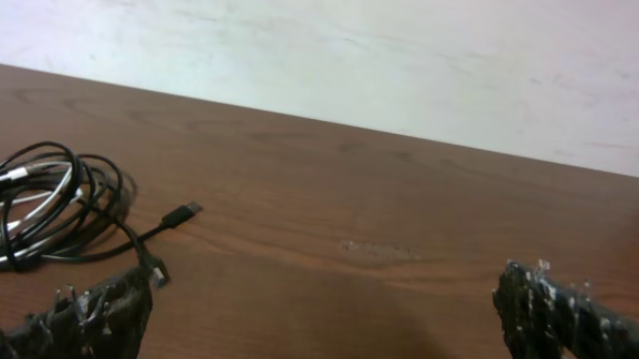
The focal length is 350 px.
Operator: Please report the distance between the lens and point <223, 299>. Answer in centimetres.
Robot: 28.3cm.
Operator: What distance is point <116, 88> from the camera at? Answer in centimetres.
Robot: 61.3cm.
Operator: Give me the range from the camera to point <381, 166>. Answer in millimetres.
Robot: 501mm.
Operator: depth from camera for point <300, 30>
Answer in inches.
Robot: 21.5in.
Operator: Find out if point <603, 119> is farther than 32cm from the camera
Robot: Yes.
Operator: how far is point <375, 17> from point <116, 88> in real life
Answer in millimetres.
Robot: 465mm.
